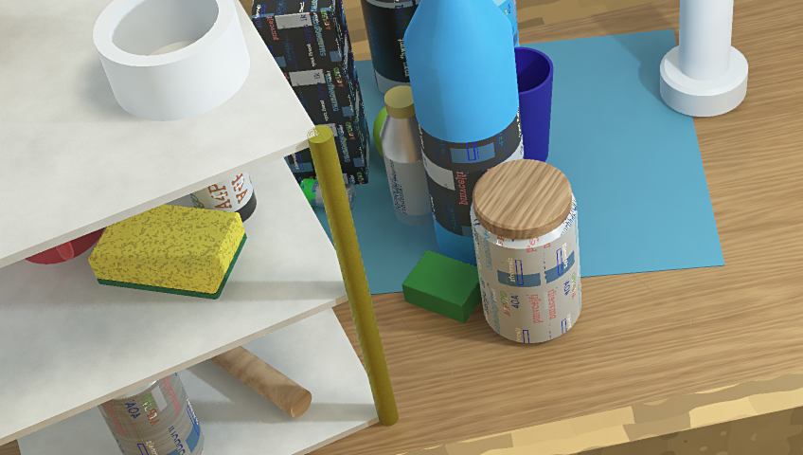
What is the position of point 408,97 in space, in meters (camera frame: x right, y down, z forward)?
(0.006, -0.115, 1.138)

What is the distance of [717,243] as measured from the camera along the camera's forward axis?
1159 mm

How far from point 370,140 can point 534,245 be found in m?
0.34

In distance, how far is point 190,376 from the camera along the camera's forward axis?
1126mm

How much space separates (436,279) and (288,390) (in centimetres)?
16.8

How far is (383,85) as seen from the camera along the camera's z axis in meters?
1.34

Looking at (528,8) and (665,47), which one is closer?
(665,47)

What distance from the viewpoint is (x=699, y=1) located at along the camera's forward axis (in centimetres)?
119.2

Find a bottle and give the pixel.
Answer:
(404,158)

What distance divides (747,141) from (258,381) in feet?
1.72

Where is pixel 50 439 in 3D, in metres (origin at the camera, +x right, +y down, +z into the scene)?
(-0.298, 0.180, 1.100)

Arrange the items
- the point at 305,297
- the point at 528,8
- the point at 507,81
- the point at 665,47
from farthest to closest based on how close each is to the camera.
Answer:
the point at 528,8 > the point at 665,47 > the point at 507,81 > the point at 305,297

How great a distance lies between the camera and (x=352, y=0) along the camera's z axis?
2767 mm

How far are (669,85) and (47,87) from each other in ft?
2.04

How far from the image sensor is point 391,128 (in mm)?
1150

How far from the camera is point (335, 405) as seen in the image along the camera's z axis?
42.67 inches

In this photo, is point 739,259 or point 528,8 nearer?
point 739,259

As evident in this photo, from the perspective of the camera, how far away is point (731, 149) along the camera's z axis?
123.9cm
